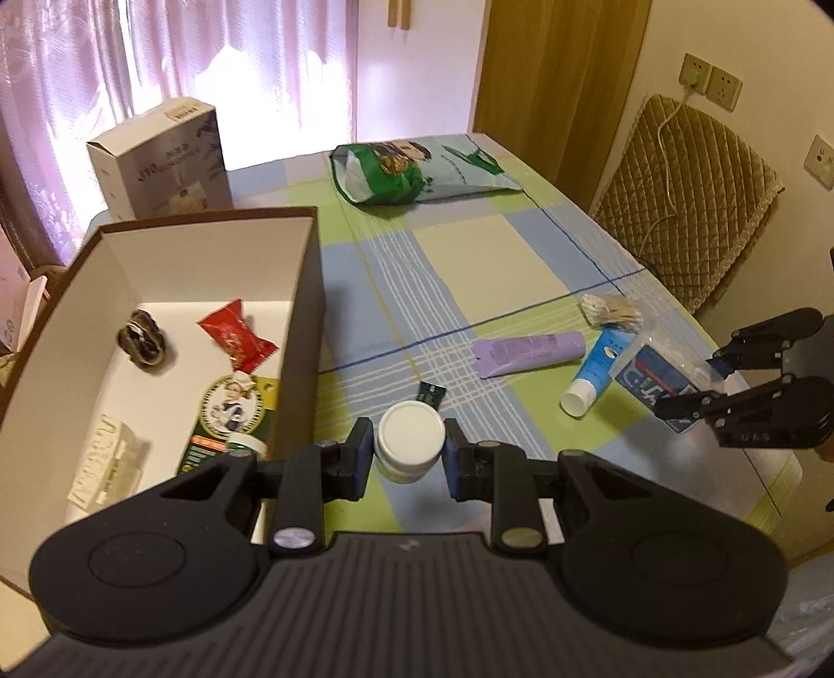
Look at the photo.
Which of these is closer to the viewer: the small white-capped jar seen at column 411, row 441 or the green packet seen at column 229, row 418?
the small white-capped jar
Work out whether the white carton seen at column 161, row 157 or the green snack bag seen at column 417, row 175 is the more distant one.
the green snack bag
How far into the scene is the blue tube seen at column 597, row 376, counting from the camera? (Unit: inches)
about 13.1 inches
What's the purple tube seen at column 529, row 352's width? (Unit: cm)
about 3.4 centimeters
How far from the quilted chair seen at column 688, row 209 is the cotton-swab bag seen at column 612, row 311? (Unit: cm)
about 59.1 centimeters
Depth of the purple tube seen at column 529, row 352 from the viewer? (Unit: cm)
about 35.8 centimeters
